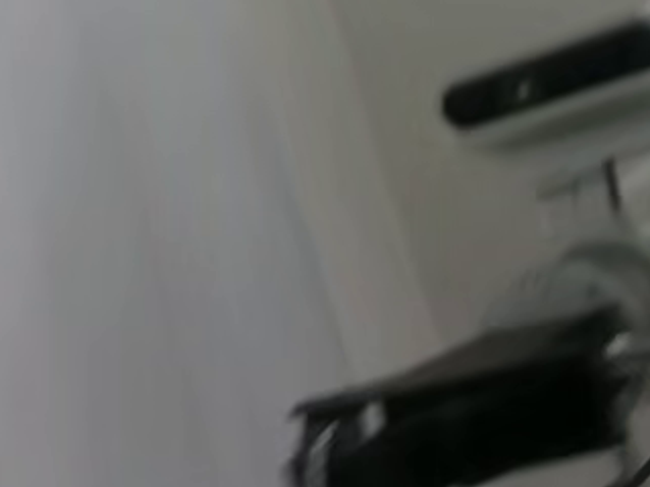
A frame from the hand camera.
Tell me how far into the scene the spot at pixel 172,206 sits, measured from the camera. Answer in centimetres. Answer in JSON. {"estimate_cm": 103.7}
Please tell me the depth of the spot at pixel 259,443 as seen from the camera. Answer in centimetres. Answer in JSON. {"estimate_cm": 103.9}
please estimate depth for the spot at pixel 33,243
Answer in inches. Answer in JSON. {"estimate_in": 33.1}
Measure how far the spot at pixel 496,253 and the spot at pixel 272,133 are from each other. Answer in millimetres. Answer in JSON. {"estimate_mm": 395}
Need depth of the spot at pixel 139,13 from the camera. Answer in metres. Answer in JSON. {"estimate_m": 1.113}
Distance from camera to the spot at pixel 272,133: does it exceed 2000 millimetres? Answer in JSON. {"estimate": false}
